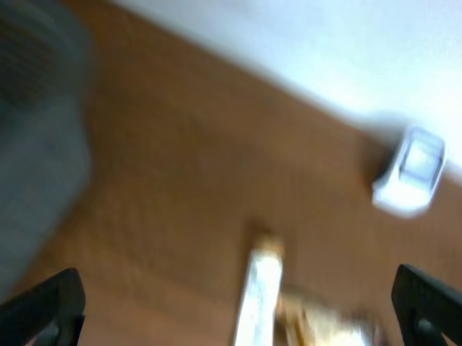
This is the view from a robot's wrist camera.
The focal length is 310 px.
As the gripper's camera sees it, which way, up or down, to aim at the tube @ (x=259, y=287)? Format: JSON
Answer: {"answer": "down"}
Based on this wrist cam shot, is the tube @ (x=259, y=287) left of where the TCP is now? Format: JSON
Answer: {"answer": false}
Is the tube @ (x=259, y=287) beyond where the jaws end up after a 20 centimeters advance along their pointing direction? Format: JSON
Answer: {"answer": true}
